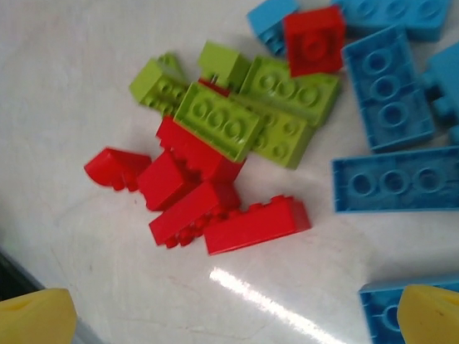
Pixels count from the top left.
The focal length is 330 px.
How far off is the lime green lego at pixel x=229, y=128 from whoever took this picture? 22.0 cm
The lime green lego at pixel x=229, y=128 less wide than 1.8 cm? No
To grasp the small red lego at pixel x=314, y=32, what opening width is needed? 3.3 cm
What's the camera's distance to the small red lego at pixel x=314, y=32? 18.3 cm
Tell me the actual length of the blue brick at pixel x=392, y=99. 6.5 cm
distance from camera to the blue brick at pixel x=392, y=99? 17.5 cm
